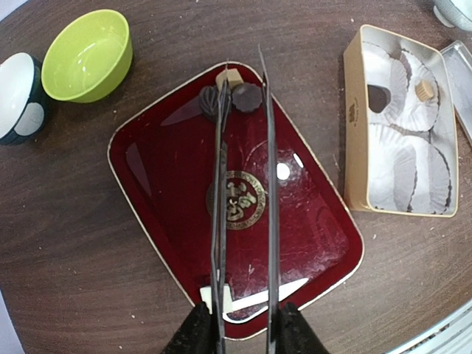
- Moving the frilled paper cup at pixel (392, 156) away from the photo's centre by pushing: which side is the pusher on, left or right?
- left
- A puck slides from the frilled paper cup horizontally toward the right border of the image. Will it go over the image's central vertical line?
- no
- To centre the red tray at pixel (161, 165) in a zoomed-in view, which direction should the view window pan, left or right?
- left
